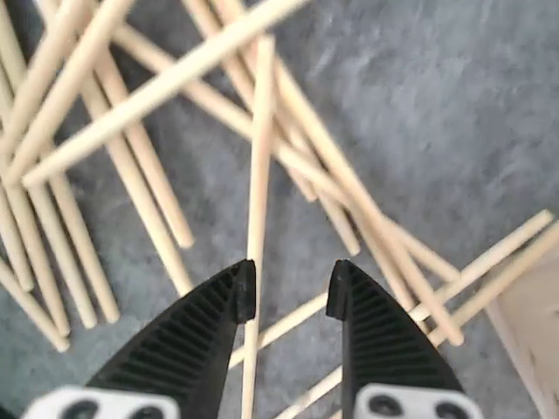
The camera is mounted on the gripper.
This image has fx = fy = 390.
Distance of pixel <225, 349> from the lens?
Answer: 10.3 cm
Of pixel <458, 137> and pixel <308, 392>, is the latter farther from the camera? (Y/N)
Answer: Y
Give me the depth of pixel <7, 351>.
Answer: 19.1 cm
